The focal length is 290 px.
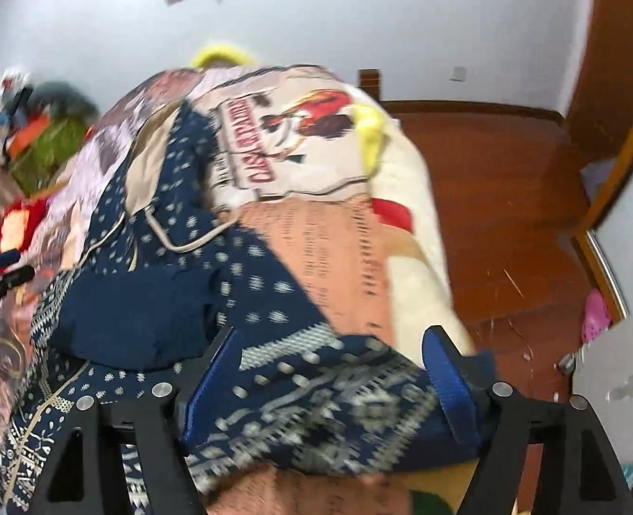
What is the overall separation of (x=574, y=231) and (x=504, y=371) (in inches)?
27.81

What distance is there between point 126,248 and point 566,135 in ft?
7.044

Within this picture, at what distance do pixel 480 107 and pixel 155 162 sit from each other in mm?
1721

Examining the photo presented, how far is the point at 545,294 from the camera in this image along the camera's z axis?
29.43 inches

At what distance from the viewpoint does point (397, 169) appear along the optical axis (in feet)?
1.474

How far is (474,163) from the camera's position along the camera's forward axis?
1.140 metres

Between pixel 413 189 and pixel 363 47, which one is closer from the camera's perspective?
pixel 413 189

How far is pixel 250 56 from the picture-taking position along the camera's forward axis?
3.865 ft

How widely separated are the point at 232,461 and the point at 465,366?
0.471 ft

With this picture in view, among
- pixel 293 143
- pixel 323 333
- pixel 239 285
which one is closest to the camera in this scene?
pixel 323 333

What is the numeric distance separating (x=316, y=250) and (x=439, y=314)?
12.3cm

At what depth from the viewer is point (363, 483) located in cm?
14.3

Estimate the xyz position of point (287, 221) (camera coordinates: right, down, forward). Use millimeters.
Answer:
(-29, -36, 286)

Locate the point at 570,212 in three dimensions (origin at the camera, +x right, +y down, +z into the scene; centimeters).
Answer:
(110.3, -18.8, 90.4)

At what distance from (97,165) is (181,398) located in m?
0.741

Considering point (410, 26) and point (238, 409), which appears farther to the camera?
point (410, 26)

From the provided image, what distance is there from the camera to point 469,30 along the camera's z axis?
1006mm

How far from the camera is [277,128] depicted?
430 mm

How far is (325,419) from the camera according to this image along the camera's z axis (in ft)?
0.554

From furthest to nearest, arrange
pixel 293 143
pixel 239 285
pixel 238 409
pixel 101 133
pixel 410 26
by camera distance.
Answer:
pixel 410 26 → pixel 101 133 → pixel 293 143 → pixel 239 285 → pixel 238 409

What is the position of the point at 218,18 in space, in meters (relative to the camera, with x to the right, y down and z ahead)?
(-0.480, -1.117, 0.979)

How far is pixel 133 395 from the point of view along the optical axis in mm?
200

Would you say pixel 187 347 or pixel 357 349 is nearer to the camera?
pixel 357 349
